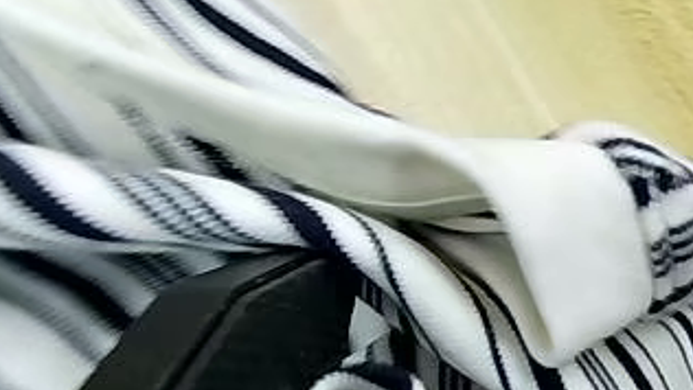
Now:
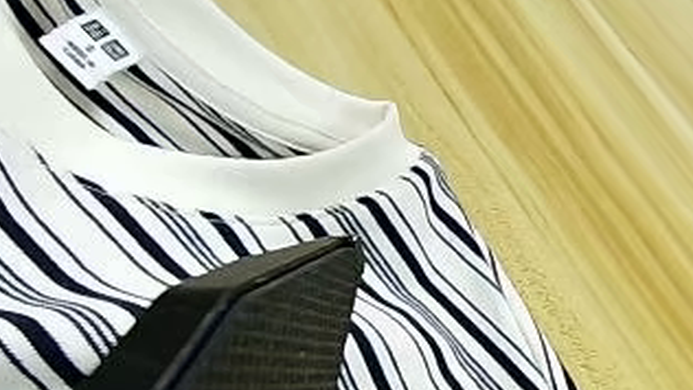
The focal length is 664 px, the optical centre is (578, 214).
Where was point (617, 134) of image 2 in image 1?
out of view
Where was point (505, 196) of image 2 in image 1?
out of view
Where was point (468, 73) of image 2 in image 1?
out of view
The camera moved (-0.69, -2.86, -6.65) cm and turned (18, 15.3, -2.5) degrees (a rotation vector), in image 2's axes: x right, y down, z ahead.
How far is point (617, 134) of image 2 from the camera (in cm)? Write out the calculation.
In image 1: out of view, so can't triangulate
Depth ≈ 31.9 cm
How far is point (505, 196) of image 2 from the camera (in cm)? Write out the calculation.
In image 1: out of view, so can't triangulate
Depth ≈ 25.2 cm
